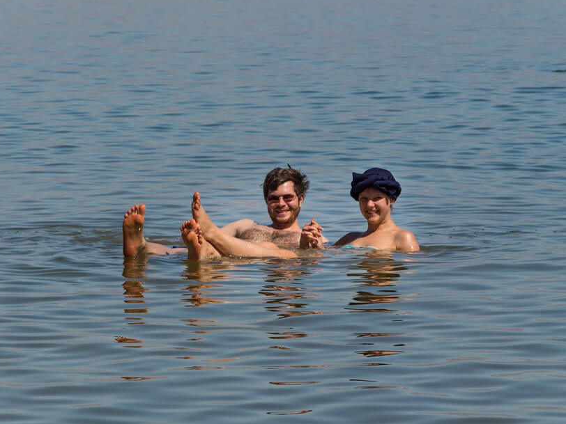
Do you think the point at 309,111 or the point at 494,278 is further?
the point at 309,111

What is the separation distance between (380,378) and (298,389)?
0.58 meters

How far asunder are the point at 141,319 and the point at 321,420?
2864 mm

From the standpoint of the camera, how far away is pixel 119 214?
609 inches

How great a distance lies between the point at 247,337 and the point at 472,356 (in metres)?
1.66

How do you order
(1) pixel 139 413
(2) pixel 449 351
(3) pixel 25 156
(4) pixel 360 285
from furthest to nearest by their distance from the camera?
(3) pixel 25 156 → (4) pixel 360 285 → (2) pixel 449 351 → (1) pixel 139 413

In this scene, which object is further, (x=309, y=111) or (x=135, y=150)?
(x=309, y=111)

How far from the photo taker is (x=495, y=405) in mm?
7335

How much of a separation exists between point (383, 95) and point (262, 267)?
53.1 feet

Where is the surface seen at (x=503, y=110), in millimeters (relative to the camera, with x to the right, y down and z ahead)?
(4493, -2073, 24875)

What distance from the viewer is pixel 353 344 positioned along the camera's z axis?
876cm

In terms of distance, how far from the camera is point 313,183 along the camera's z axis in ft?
58.7

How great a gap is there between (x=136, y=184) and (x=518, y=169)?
5769mm

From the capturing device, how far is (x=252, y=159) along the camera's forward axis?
64.2ft

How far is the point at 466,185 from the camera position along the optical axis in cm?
1733

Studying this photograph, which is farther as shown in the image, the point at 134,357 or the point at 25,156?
the point at 25,156

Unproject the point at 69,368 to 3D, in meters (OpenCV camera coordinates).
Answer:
(-1.43, 1.05, 8.13)

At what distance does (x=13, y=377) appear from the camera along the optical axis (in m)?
7.92

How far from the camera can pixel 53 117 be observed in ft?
80.6

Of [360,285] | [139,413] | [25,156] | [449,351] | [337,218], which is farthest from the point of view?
[25,156]

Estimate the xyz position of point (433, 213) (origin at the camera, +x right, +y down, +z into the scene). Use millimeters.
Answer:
(1910, 18, 15517)

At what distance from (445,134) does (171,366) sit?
14.5 meters

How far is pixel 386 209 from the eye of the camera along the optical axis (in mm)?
12632
